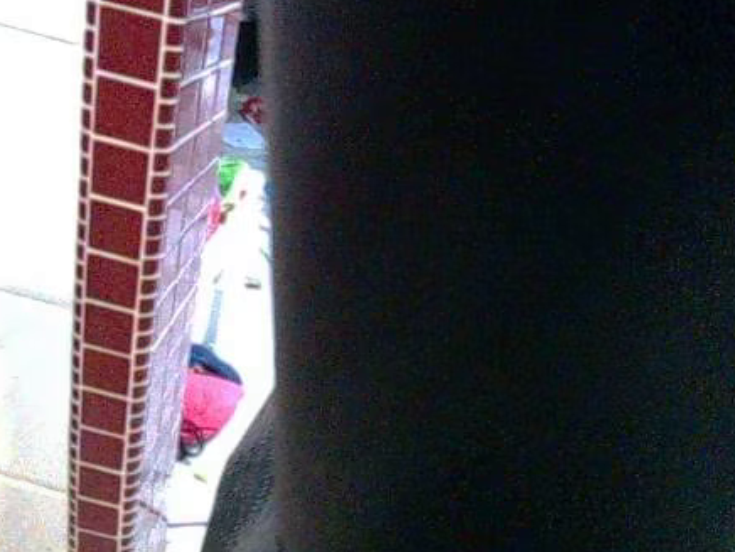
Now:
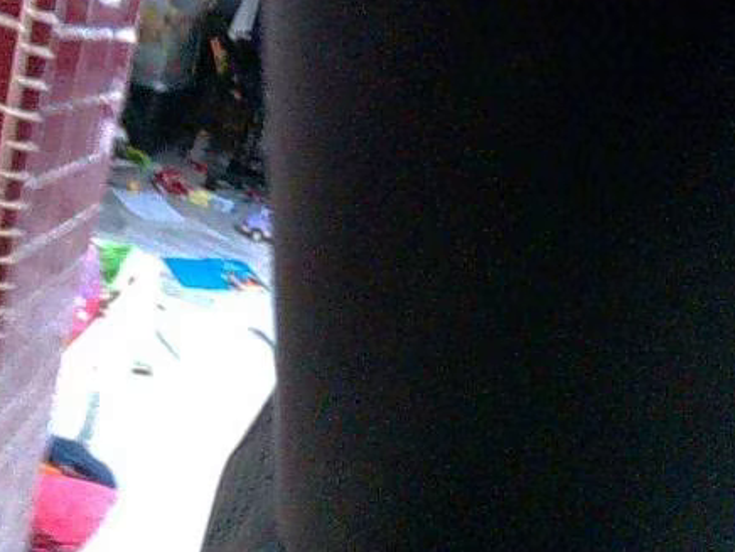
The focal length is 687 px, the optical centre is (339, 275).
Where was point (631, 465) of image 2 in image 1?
on the gripper
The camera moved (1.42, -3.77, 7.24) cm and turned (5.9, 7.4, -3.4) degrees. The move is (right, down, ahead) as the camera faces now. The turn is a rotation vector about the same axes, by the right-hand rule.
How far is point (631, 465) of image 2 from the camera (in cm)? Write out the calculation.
Match in image 1: it moves with the camera, so can't triangulate
Depth by eye ≈ 7.0 cm
